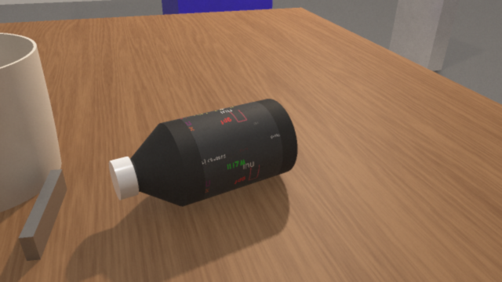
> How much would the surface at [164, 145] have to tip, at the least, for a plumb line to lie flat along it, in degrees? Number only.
47
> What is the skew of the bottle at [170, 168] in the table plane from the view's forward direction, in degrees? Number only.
59
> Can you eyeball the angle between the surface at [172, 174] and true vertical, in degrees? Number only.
16
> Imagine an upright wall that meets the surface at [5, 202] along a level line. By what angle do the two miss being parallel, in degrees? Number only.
4
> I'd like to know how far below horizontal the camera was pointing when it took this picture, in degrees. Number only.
30
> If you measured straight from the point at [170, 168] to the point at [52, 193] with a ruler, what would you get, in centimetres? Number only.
9.7
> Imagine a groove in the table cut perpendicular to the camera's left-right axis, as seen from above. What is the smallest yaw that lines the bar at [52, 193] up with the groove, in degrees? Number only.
10
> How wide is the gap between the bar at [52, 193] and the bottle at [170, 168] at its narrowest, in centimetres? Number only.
4.4
